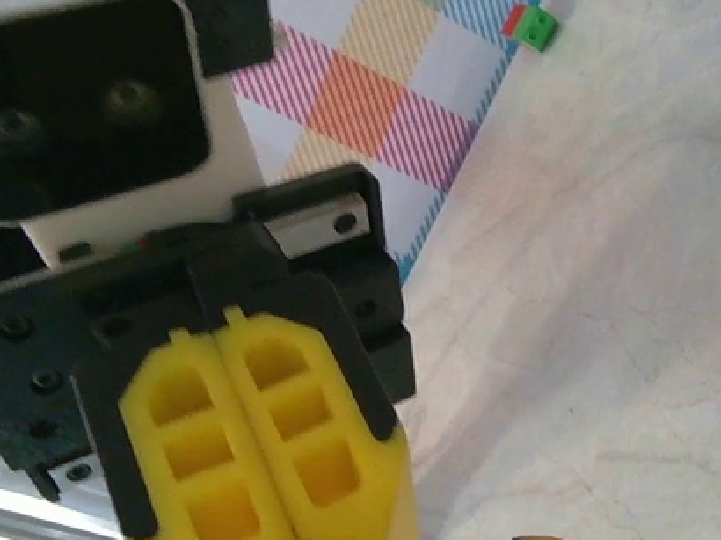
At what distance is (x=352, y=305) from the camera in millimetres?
176

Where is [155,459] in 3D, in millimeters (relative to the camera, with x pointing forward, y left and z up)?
(117, 35, -32)

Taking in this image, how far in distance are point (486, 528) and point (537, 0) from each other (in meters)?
0.604

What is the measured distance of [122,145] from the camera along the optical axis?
12.4 cm

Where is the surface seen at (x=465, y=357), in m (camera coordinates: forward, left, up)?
(0.566, -0.087, -0.073)

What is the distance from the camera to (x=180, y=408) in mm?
129

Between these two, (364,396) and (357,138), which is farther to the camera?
(357,138)

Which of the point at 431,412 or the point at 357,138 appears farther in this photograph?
the point at 357,138

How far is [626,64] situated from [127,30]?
473 millimetres

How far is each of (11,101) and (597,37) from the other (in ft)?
1.789

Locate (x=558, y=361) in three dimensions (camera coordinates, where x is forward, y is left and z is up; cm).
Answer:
(43.8, -12.8, -5.9)

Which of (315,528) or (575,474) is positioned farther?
(575,474)

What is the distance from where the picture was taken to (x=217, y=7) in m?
0.116

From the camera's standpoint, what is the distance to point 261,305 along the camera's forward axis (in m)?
0.137

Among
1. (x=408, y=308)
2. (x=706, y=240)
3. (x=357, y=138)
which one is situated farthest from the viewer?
(x=357, y=138)

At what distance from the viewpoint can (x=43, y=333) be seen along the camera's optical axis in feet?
0.462

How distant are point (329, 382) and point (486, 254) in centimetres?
49.1

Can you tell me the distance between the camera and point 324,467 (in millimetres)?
120

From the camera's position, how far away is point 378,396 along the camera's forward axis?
125 millimetres

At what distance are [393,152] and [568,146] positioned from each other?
297 mm

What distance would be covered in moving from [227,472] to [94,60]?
0.225 ft

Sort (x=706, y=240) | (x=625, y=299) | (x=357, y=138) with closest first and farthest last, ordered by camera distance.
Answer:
(x=706, y=240), (x=625, y=299), (x=357, y=138)

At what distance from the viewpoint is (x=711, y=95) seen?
0.400m
